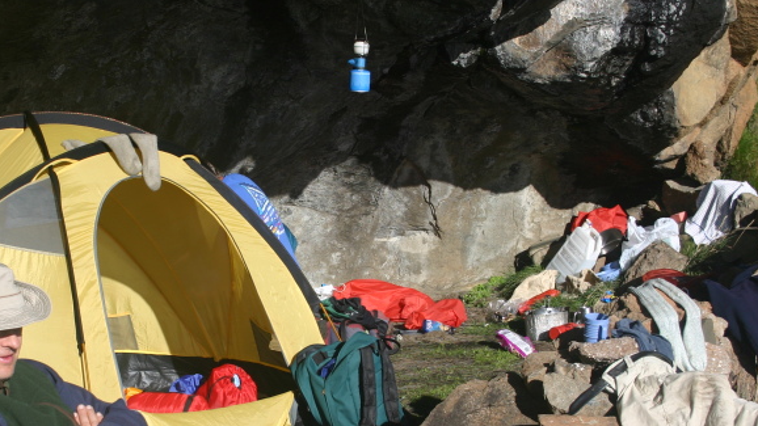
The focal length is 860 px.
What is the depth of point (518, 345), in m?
6.578
